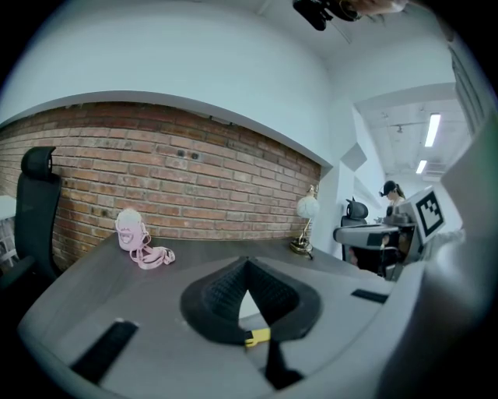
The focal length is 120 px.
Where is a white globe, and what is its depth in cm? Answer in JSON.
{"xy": [308, 206], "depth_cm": 59.5}
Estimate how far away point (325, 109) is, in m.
0.824
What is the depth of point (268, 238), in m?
0.809
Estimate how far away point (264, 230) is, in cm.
79.2
